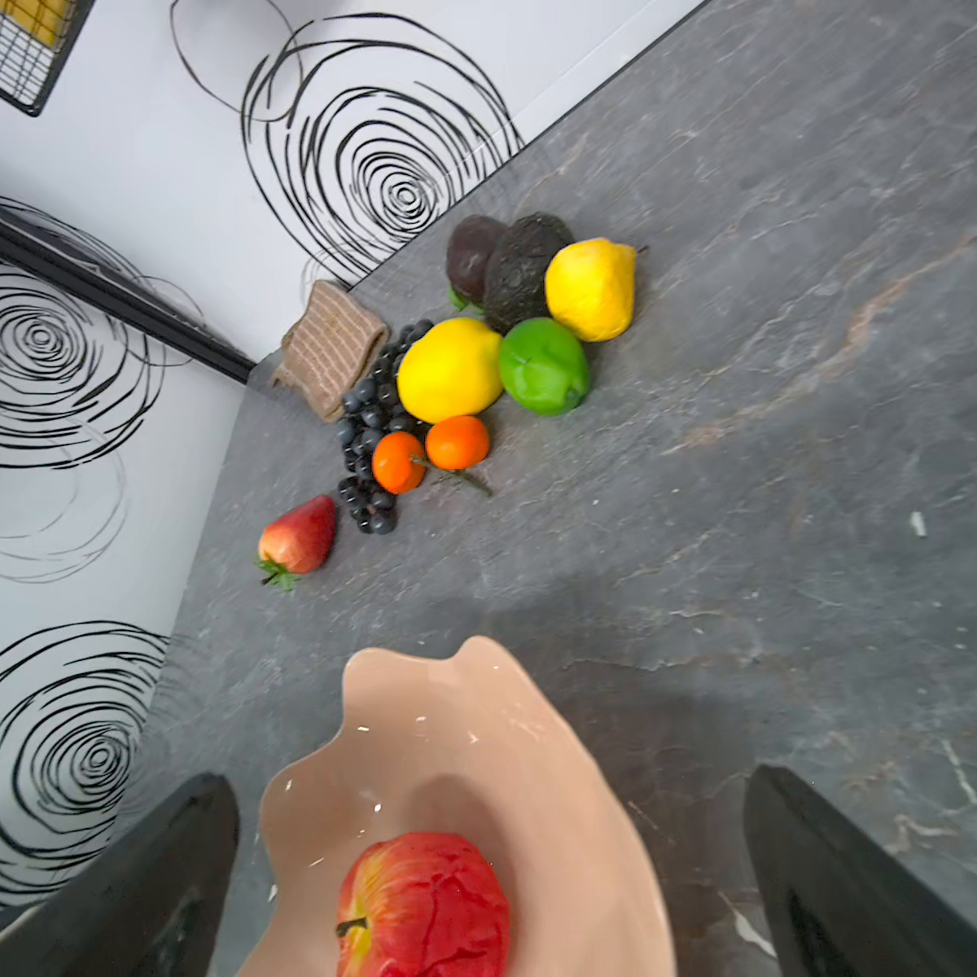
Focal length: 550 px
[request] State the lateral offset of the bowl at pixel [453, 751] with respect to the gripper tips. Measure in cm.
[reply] That's 1.5 cm left.
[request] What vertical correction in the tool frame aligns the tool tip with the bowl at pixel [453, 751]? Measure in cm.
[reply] The up/down offset of the bowl at pixel [453, 751] from the tool axis, in the end effector's frame, is 15.5 cm down.
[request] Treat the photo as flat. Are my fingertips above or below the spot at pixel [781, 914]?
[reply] The fingertips appear above the spot at pixel [781, 914] in the photo.
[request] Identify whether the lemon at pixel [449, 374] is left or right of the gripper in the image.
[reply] Left.
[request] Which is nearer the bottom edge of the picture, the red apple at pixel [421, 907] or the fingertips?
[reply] The red apple at pixel [421, 907] is closer to the bottom edge than the fingertips.
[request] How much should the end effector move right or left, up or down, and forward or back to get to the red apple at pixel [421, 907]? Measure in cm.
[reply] 2.5 cm left, 15.3 cm down and 6.3 cm forward to reach the red apple at pixel [421, 907].
